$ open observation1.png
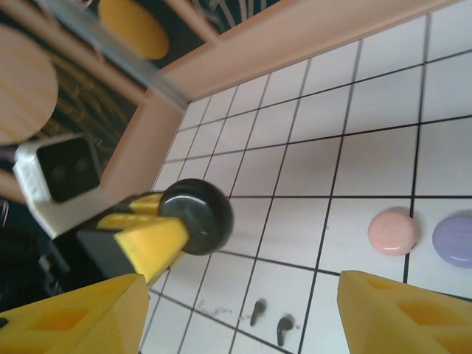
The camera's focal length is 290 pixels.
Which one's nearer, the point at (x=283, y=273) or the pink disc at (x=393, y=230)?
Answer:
the pink disc at (x=393, y=230)
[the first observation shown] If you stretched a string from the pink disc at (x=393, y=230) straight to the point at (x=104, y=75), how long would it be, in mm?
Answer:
752mm
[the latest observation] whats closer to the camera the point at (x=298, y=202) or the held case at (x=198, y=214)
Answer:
the held case at (x=198, y=214)
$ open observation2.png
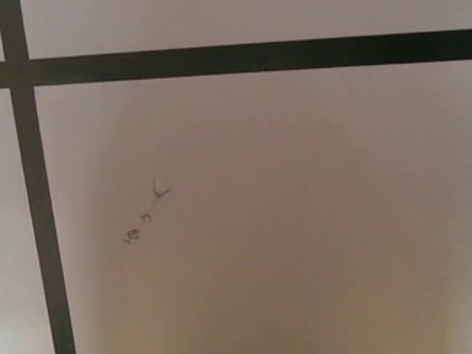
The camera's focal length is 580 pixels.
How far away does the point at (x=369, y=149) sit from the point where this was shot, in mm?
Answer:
81mm
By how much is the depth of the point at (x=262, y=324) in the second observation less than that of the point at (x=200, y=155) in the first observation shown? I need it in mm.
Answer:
587mm
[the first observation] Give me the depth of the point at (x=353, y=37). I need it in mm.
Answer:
516mm
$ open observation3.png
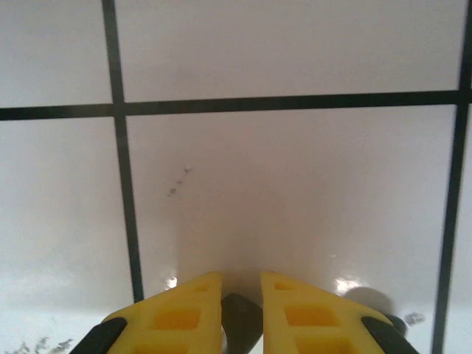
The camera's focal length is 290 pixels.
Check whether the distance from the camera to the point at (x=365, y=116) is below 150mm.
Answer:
yes
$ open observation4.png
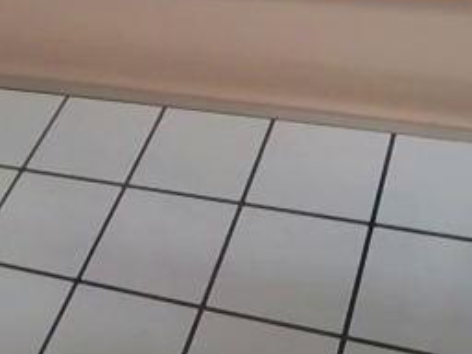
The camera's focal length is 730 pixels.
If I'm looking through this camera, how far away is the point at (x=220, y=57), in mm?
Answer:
657mm
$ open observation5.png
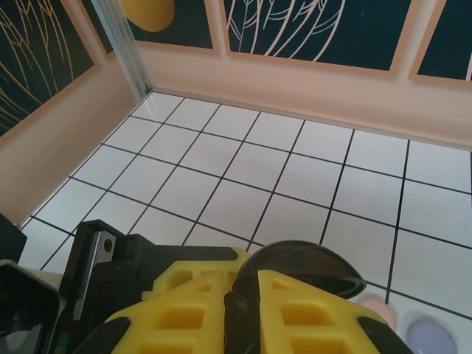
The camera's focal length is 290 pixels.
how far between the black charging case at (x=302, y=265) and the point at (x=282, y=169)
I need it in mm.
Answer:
445mm
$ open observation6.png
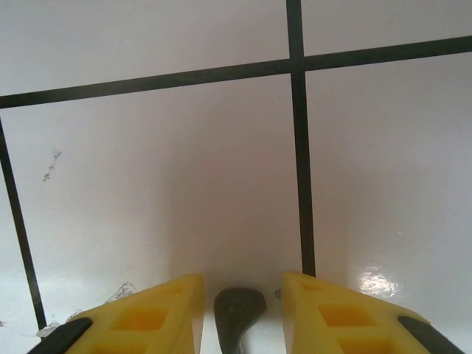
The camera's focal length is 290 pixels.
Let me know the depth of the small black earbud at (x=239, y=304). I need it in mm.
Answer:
90mm
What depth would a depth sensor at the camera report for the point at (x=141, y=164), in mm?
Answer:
92mm
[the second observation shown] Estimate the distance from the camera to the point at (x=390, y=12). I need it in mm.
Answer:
76mm
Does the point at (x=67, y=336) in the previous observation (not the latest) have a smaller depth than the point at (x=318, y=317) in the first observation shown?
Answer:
yes
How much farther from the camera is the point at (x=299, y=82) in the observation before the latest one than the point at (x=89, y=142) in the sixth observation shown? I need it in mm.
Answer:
498mm
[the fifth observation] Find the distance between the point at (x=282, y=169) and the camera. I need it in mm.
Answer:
536mm
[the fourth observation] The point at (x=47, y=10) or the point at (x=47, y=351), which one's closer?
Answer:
the point at (x=47, y=351)
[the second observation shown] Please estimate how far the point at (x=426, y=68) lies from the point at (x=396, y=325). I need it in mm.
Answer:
38mm
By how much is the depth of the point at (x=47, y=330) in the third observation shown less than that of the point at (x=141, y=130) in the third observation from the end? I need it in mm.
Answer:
546mm
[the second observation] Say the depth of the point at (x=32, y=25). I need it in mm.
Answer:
84mm
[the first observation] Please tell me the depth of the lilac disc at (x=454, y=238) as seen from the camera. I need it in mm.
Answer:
268mm
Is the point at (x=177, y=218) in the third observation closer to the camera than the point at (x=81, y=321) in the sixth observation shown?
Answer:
no
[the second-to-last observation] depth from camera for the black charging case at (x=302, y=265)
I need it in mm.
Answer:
98mm
